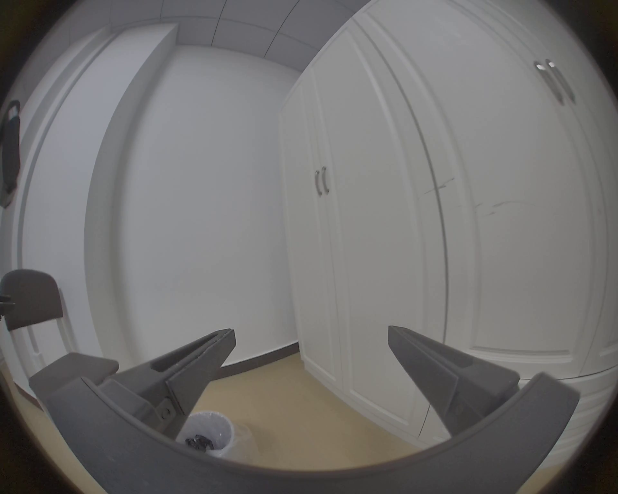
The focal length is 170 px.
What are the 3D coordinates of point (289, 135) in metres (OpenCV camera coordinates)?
(-0.118, -0.659, 0.862)

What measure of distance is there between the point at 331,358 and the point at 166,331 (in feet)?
3.10

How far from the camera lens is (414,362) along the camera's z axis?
6.3 centimetres

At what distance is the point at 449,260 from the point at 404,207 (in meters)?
0.17

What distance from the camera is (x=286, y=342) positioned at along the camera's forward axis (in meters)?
1.14

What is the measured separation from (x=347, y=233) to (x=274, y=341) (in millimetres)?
968

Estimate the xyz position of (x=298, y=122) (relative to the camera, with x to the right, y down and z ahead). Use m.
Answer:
(-0.058, -0.673, 0.764)

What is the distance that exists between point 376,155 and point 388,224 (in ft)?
0.68

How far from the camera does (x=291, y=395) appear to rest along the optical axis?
28.65 inches

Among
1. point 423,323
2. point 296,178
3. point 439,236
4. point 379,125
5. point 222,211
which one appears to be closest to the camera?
point 439,236

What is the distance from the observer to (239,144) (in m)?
1.04

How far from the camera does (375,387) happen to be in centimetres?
47.6

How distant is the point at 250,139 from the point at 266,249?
84.6 centimetres

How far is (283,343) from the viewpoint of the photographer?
112.2 cm

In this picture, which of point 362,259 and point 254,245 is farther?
point 254,245

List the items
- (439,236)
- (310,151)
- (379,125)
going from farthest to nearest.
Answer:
(310,151) → (379,125) → (439,236)

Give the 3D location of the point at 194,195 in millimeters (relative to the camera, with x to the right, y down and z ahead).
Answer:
(-710, -319, 875)

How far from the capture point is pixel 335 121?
0.55 meters

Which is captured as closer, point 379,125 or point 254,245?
point 379,125

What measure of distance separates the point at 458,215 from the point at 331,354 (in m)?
0.73

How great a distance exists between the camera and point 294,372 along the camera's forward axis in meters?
0.93

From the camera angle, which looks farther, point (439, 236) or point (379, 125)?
point (379, 125)

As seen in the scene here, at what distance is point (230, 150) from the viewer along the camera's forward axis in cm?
100.4
